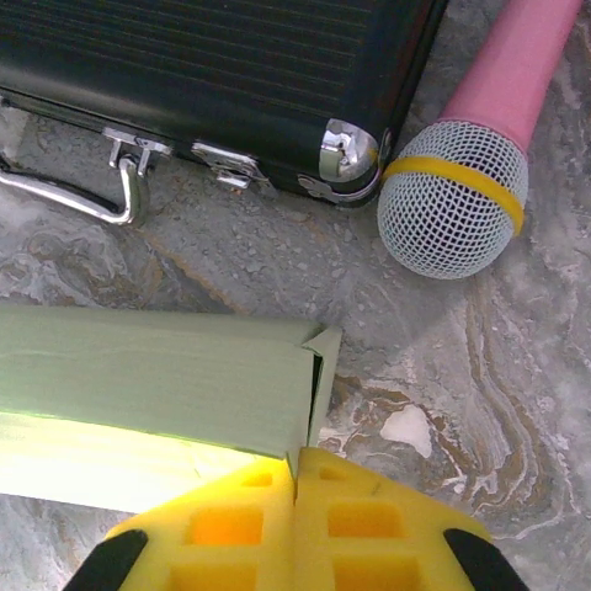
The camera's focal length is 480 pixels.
Q: What would it take, sideways and vertically, for the arm to point at the pink microphone located at 456,197? Give it in inches. Just the number. Use signs: + is left and up.
A: -2.1, 1.4
Q: how far away is the pink microphone located at 456,197 from the camera in this shot
Give it in inches. Just the number.
A: 6.1
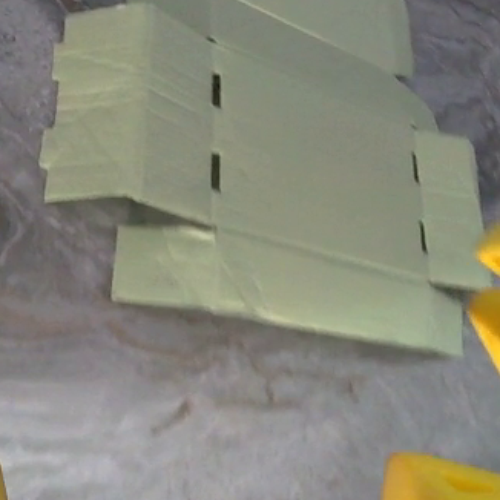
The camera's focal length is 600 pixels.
Q: how far away is the paper box located at 298,186 from the camera in this shot
Give it in inches. Just the number.
A: 12.0
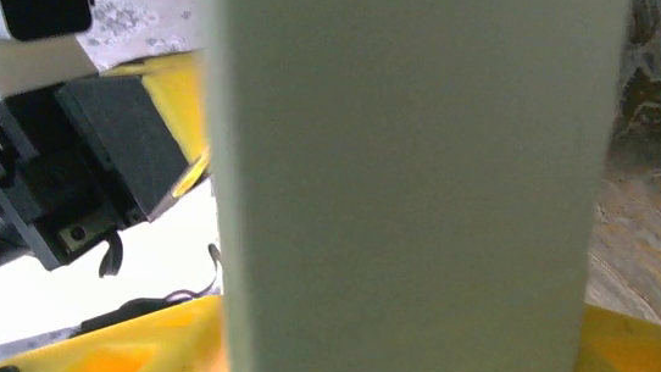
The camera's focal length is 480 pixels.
Q: how far away is the card located at 410,172 from the camera in this shot
Give it in inches. Just the number.
A: 2.1
